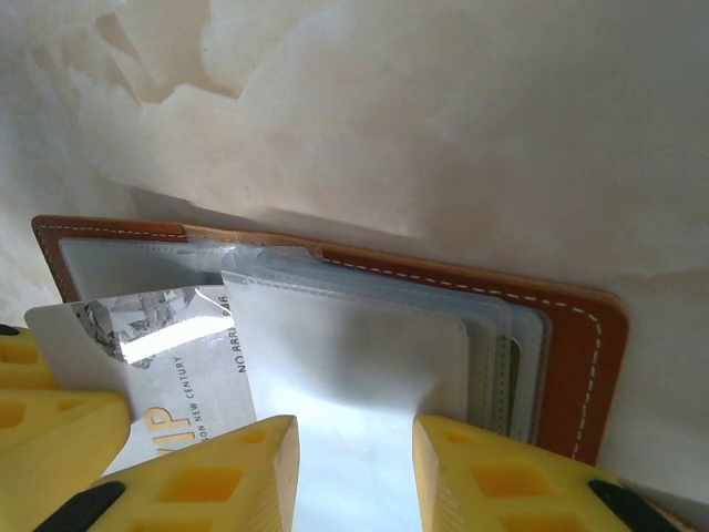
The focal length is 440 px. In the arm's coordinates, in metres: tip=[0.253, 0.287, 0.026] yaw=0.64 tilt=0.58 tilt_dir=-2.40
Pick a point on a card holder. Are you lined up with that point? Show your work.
Card holder: at (576, 344)
Where the gripper would land: (370, 419)
Error right in the image ≈ 0.034 m
Error up in the image ≈ 0.029 m
Image right, in the arm's axes = (cos(yaw), sin(yaw)) = (cos(0.64), sin(0.64)) = (0.802, 0.597)
Image up, in the arm's axes = (-sin(yaw), cos(yaw)) = (-0.597, 0.802)
Move = error right · image right + error up · image up = 0.034 · (0.802, 0.597) + 0.029 · (-0.597, 0.802) = (0.010, 0.044) m
Target = tip + move = (0.253, 0.287) + (0.010, 0.044) = (0.263, 0.331) m
Length of the move = √(0.010² + 0.044²) = 0.045 m
Lined up (within 0.02 m)? 0.045 ≥ 0.02, so no
